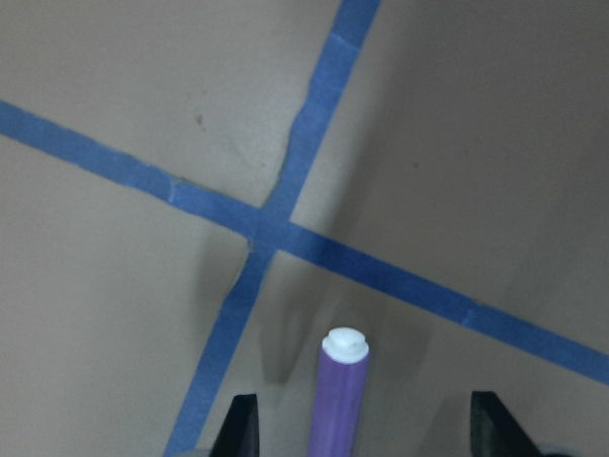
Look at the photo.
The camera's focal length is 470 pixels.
**Question:** How far left or right, up or down, and forward or back must the fingertips move to reach the purple pen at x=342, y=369 in meters? Leave out the unit. Positive means right and up and forward.
**Answer:** [-0.007, 0.020, -0.011]

